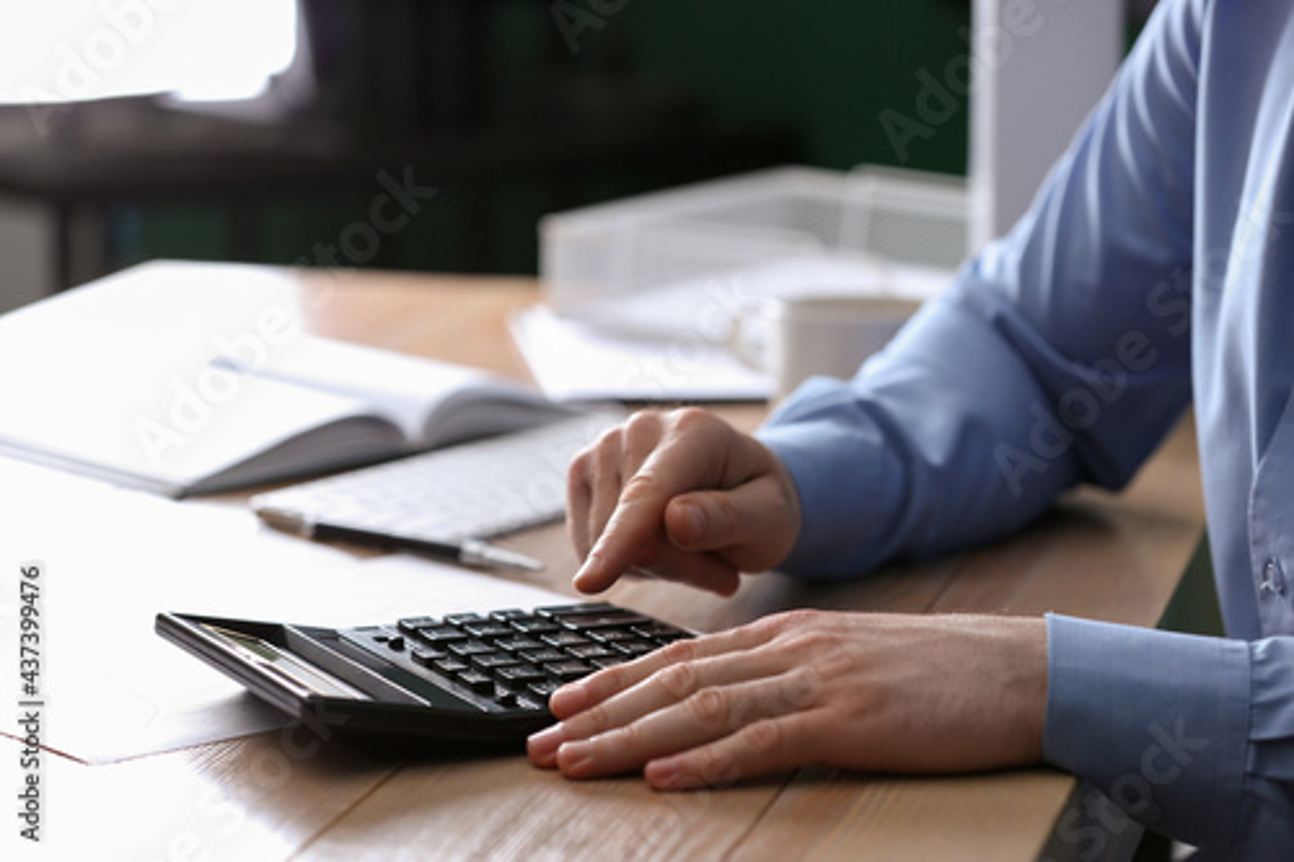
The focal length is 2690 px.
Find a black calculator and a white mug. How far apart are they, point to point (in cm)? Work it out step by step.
Black calculator: pixel (425, 671), depth ~ 97.9 cm
White mug: pixel (816, 335), depth ~ 147.0 cm
Gap in the image plane ~ 22.2 cm
Depth gap = 147.0 - 97.9 = 49.1 cm
Total distance = sqrt(gap in the image plane**2 + depth gap**2) = sqrt(22.2**2 + 49.1**2) = 53.9 cm
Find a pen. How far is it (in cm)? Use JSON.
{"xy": [399, 542], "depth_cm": 120.8}
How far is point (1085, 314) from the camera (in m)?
1.344
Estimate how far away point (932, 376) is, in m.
1.316
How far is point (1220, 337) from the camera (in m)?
1.191
